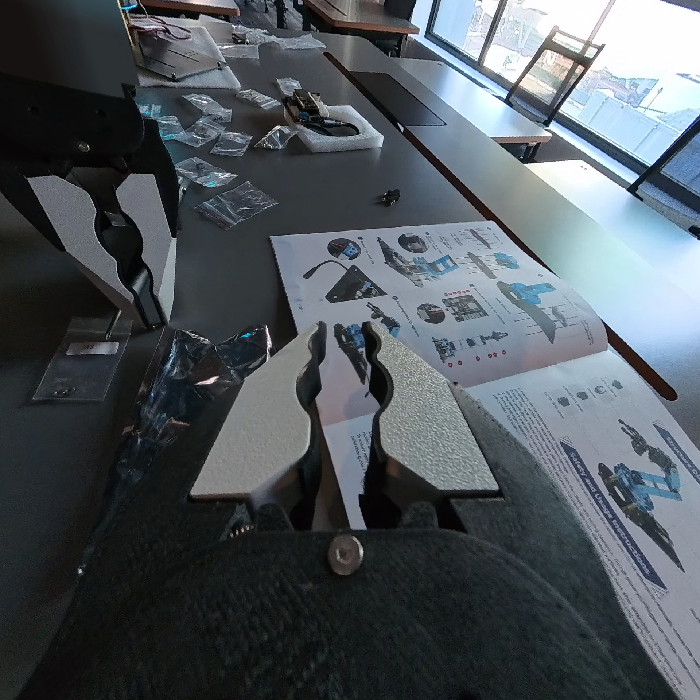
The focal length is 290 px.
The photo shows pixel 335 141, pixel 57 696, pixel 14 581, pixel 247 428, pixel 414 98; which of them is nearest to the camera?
pixel 57 696

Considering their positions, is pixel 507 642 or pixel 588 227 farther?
pixel 588 227

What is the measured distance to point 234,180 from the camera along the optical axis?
34.8cm

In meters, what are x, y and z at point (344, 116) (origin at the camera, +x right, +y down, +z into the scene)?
(-0.009, -0.372, 0.468)

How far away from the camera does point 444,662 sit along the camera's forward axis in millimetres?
39

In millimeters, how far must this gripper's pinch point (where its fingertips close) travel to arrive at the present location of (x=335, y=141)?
381

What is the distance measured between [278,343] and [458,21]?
5.418 m

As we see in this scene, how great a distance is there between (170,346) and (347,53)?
85.3 cm

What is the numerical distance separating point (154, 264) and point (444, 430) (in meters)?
0.222

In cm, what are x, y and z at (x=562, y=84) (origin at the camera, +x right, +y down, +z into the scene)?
(140.3, -175.2, 193.7)

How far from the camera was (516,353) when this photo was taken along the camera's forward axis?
9.96 inches

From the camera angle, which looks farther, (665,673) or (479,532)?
(665,673)

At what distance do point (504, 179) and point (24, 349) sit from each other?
59.0 centimetres

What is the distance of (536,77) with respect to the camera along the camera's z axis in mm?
2079

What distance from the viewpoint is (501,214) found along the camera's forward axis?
1.300ft

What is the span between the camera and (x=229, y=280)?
0.262m

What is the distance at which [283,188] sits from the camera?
0.354m

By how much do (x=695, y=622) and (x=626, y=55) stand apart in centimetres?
401.9

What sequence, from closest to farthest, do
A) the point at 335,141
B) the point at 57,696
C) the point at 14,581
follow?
the point at 57,696
the point at 14,581
the point at 335,141

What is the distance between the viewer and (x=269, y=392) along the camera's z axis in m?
0.091

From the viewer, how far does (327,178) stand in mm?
379

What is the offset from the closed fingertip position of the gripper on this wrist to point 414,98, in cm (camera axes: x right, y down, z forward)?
(13.2, -49.7, 44.3)

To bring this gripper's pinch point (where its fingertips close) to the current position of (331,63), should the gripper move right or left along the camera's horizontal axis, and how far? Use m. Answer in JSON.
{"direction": "left", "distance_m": 0.038}

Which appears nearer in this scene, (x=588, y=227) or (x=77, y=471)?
(x=77, y=471)

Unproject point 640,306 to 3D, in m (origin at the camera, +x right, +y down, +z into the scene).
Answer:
(0.326, -0.049, 0.330)

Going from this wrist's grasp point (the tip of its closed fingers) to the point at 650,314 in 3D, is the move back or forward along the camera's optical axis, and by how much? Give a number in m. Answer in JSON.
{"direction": "forward", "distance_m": 0.172}

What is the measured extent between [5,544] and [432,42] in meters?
5.883
